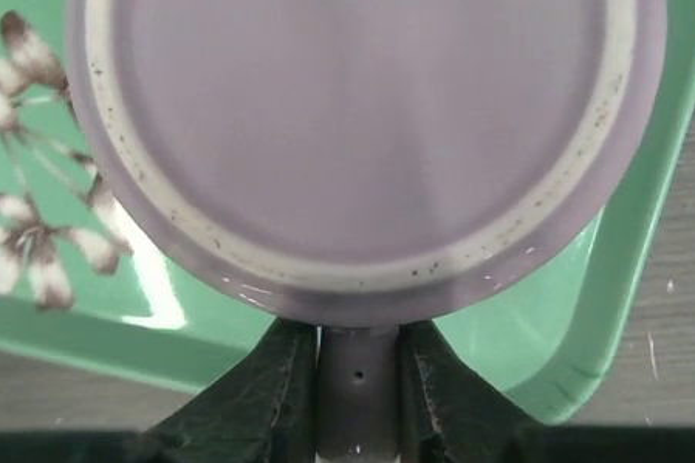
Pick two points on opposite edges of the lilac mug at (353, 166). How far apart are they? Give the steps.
Real span ≈ 8.4 cm
Edge pixels: (102, 166), (626, 166)
Span in the image = 626 - 102 = 524 px
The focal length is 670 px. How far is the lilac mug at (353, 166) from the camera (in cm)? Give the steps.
Distance = focal length · real span / span in the image = 670 · 8.4 / 524 = 10.7 cm
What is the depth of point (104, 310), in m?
0.229
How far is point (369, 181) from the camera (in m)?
0.108
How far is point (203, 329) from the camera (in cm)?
22.8
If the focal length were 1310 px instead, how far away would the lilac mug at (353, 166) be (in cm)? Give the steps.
Distance = focal length · real span / span in the image = 1310 · 8.4 / 524 = 21.0 cm
